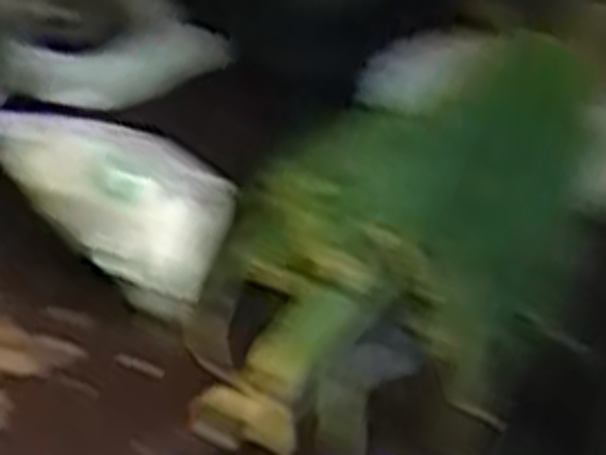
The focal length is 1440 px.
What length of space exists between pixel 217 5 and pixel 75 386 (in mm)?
347

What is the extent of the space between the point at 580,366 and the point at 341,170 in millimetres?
172

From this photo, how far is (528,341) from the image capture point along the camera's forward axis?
2.571 feet

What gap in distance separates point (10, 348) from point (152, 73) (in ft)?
0.86

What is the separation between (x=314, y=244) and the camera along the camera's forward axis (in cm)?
78.8

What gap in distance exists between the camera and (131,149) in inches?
31.94

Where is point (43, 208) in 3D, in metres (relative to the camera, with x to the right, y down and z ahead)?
(-0.144, -0.010, 0.794)

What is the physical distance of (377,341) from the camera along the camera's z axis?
0.80 meters

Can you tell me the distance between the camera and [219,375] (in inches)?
30.08

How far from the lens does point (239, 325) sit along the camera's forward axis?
0.78 meters

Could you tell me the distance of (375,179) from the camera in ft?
2.70

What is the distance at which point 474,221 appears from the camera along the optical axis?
796 mm

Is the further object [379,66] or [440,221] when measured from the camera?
[379,66]

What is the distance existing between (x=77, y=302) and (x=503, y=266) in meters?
0.23

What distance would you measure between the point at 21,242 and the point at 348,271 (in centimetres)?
18.1

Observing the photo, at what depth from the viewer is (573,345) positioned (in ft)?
2.64

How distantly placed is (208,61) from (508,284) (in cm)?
28.4

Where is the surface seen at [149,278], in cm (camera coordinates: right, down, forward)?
(-8.3, 2.8, 78.0)

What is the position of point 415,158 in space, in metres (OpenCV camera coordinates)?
(0.062, -0.038, 0.810)

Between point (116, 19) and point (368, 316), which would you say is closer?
point (368, 316)

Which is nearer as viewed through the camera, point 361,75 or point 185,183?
point 185,183
